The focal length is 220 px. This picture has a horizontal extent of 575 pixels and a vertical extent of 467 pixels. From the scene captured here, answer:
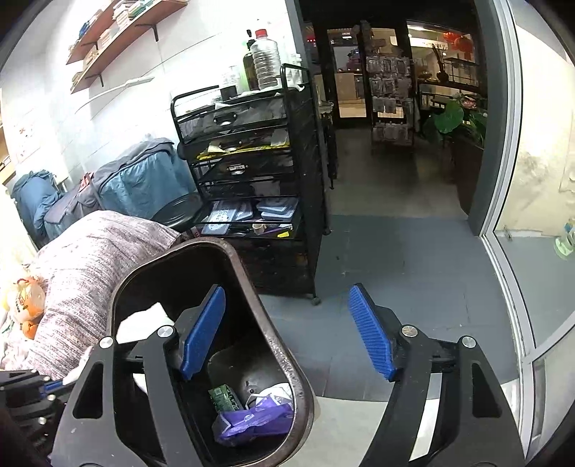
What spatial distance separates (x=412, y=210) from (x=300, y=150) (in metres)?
1.145

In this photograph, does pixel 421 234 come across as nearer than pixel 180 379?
No

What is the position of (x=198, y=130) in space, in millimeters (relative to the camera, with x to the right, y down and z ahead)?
(-255, -289, 547)

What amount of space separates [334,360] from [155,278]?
2.290ft

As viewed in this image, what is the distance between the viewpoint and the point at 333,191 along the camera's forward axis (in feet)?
5.658

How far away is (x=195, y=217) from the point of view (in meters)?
0.797

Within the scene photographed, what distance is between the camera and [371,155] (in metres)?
2.252

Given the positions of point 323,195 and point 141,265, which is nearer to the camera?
point 141,265

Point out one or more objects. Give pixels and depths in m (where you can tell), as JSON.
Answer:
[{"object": "crumpled purple bag", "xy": [252, 421]}, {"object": "small green packet", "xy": [225, 397], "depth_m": 0.334}]

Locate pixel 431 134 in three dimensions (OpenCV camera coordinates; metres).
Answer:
(1.147, -0.785, 1.377)

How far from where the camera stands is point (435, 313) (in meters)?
0.761

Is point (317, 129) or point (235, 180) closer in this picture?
point (235, 180)

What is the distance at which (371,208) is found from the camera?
4.772 feet

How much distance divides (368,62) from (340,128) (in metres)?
1.660

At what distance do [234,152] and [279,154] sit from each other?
121 millimetres

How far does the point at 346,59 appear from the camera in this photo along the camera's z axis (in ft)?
8.828

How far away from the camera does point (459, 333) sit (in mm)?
644

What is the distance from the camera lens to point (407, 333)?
71 mm
